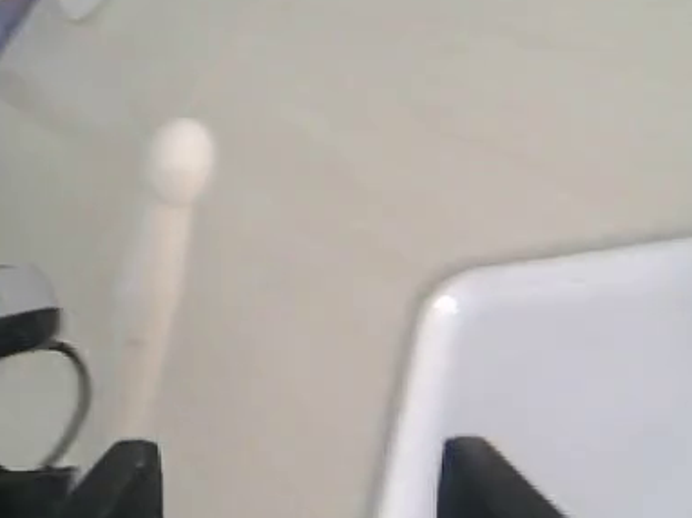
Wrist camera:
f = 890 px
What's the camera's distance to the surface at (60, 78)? 105.4 centimetres.
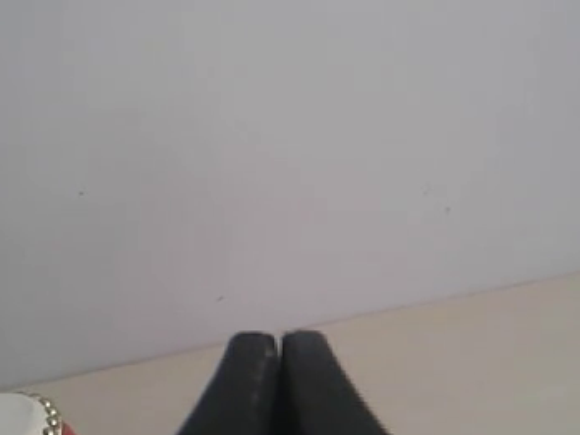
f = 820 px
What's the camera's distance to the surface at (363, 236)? 70.4 centimetres.
